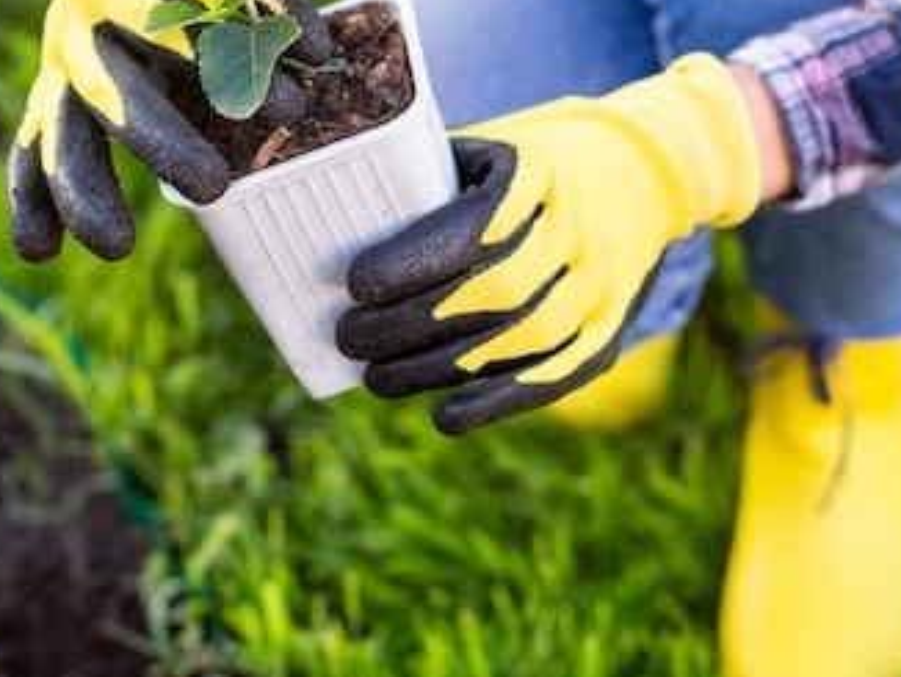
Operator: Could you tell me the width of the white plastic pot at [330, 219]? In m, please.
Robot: About 0.09 m
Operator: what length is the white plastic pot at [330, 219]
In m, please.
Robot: About 0.15 m
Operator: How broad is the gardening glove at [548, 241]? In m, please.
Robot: About 0.12 m
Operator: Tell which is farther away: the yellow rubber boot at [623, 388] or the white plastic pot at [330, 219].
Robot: The yellow rubber boot
